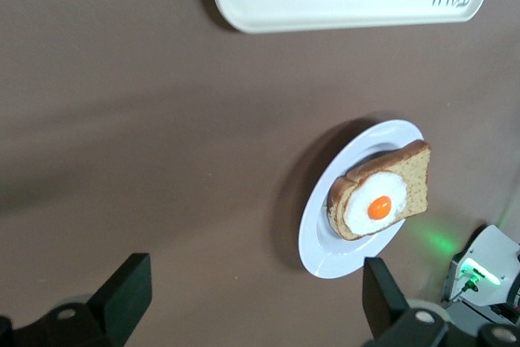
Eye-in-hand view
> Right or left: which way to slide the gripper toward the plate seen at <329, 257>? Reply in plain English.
Right, as far as I can tell.
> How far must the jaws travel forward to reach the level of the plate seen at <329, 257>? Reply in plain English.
The plate seen at <329, 257>: 28.1 cm.
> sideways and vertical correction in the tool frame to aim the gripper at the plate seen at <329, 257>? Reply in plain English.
Move the gripper 7.2 cm to the right and 11.1 cm down.
